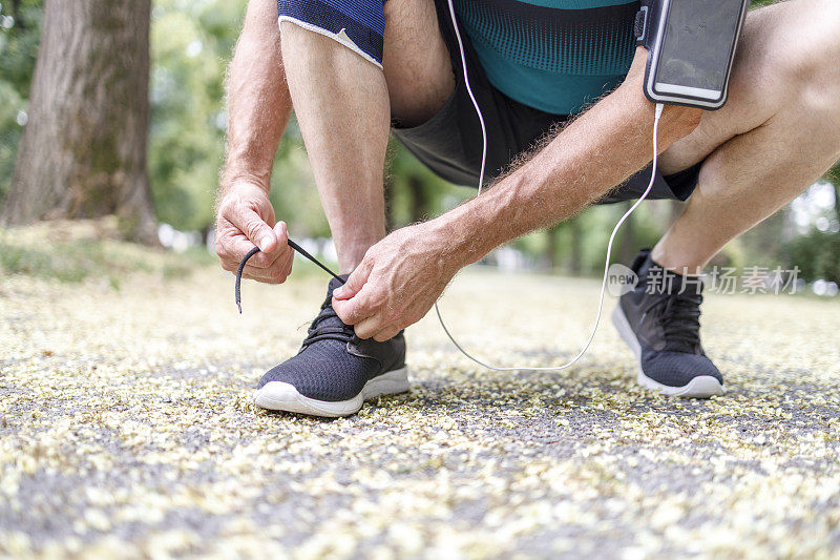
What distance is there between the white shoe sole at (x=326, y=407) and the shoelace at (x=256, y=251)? About 187 mm apart.
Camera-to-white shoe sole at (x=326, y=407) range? Roughly 930 mm from the viewpoint.
